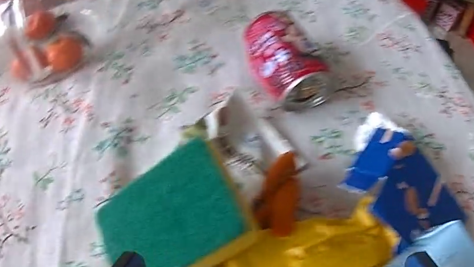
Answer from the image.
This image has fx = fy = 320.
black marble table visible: No.
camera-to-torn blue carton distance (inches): 8
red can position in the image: x=288, y=58
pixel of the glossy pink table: Not in this picture.
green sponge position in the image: x=173, y=210
